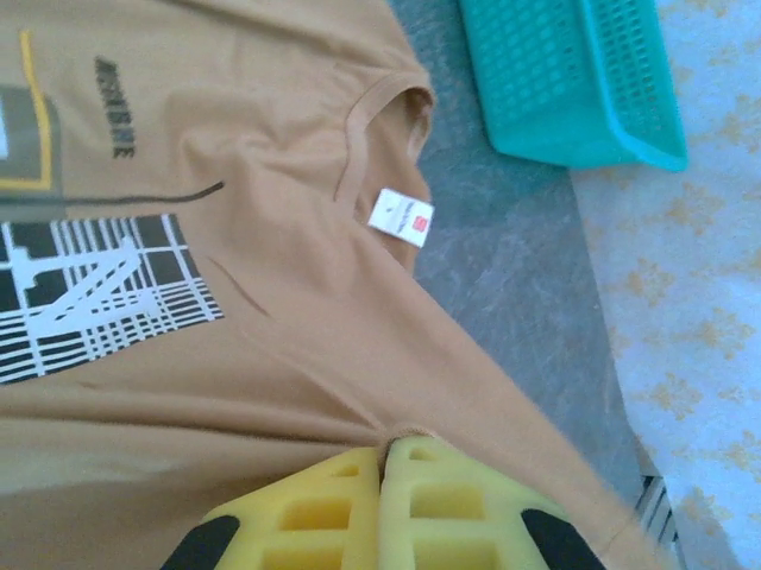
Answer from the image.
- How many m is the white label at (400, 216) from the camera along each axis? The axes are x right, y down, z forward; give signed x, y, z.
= (0.015, -0.042, 0.280)
